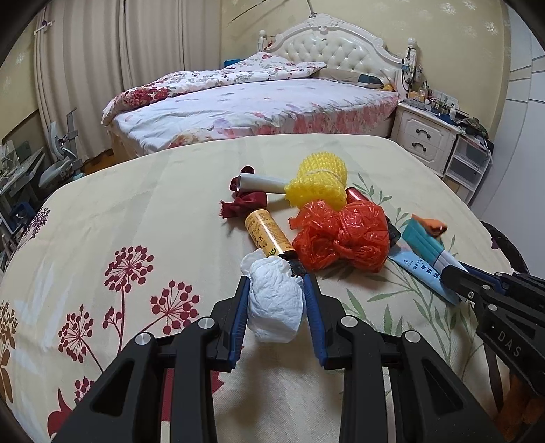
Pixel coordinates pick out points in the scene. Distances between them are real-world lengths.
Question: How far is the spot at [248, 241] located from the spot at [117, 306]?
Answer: around 131 mm

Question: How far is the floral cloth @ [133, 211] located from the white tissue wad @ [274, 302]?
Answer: around 212 mm

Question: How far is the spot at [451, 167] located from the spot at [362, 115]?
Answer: around 1022 mm

